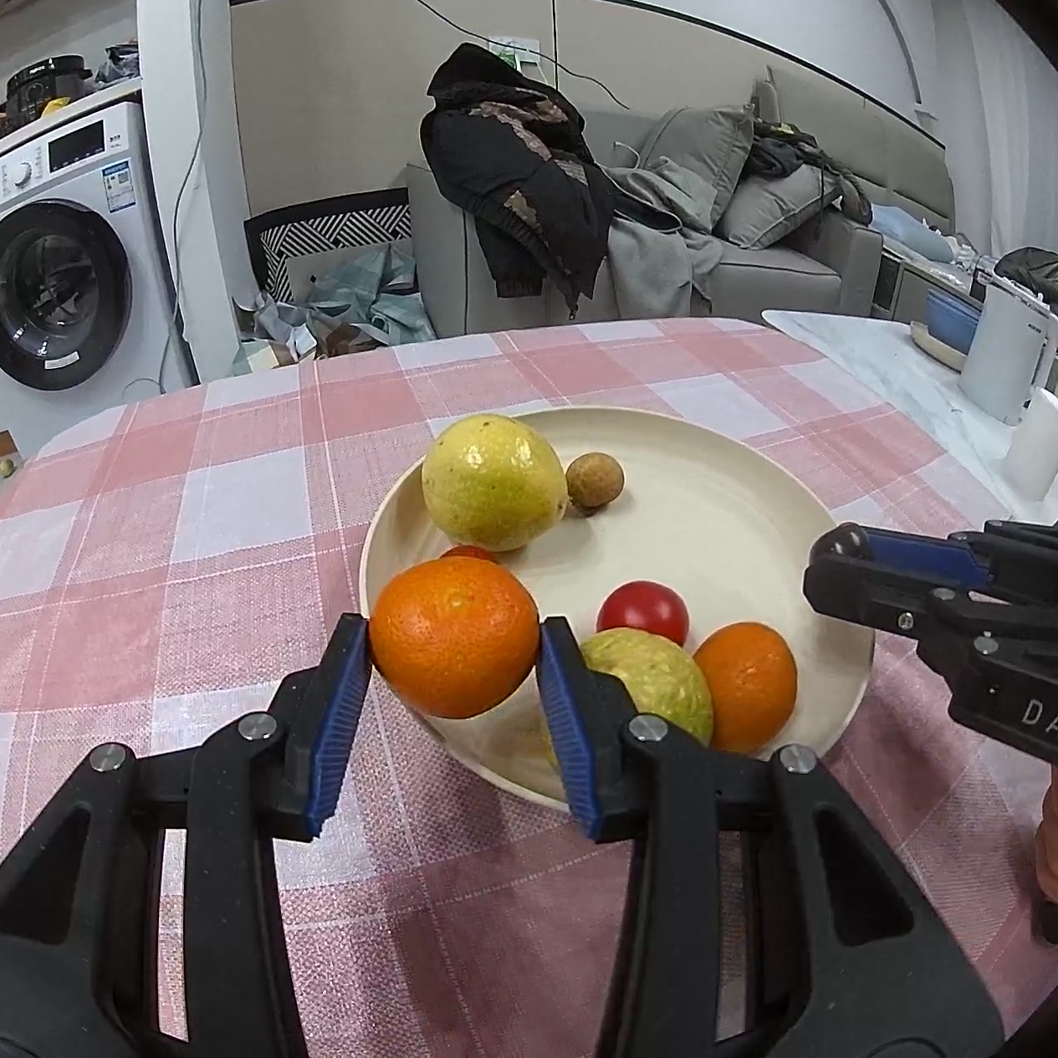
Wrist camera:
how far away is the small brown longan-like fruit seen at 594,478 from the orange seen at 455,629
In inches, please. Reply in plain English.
Taking depth into account, the orange seen at 455,629 and the small brown longan-like fruit seen at 594,478 are 5.1 inches apart.
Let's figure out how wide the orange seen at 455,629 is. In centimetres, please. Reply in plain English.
Side to side, the width of the orange seen at 455,629 is about 3.8 centimetres.
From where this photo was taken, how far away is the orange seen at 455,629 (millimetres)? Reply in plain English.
From the lens, the orange seen at 455,629 is about 104 millimetres away.
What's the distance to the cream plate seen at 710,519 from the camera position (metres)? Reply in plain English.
The z-distance from the camera to the cream plate seen at 710,519 is 0.216 metres.
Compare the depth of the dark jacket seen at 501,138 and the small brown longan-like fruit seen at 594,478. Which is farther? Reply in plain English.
Seen from the camera, of the dark jacket seen at 501,138 and the small brown longan-like fruit seen at 594,478 the further one is the dark jacket.
